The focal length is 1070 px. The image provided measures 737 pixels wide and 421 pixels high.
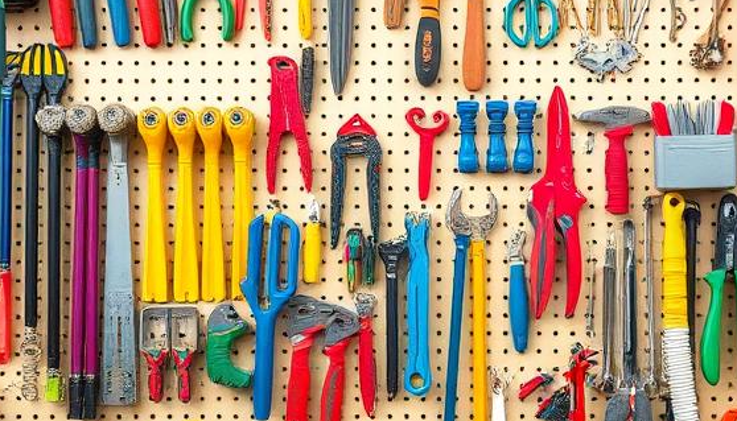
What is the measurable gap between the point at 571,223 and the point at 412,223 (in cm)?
34

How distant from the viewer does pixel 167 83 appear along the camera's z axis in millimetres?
2374

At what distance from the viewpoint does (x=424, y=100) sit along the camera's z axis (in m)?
2.30

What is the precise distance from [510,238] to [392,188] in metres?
0.27

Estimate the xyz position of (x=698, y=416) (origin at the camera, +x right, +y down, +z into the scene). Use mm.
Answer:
(686, 431, 2164)

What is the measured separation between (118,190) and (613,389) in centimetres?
112

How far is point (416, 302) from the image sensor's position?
2271 millimetres

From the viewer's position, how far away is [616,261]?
7.30 ft

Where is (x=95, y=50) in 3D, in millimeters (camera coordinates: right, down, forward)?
(-567, -339, 2396)

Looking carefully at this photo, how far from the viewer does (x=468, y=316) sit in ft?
7.50

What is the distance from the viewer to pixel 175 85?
2.37 meters

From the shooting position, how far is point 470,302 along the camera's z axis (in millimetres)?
2275

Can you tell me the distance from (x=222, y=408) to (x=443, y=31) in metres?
0.93

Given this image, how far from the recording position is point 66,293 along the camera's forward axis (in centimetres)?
240

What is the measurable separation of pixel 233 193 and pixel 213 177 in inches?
2.1

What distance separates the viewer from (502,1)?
2.29 m

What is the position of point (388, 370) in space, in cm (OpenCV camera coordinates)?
(5, 34, 229)

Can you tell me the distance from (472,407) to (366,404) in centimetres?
22
